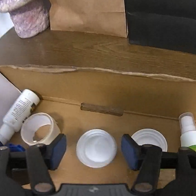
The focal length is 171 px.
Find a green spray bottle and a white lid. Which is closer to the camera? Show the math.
Green spray bottle: at (191, 137), depth ~ 14.9 cm
White lid: at (96, 148), depth ~ 17.5 cm
Depths: 14.9 < 17.5
Closer to the camera: green spray bottle
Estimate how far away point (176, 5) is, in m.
0.211
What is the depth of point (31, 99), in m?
0.232
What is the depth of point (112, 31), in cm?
32.4
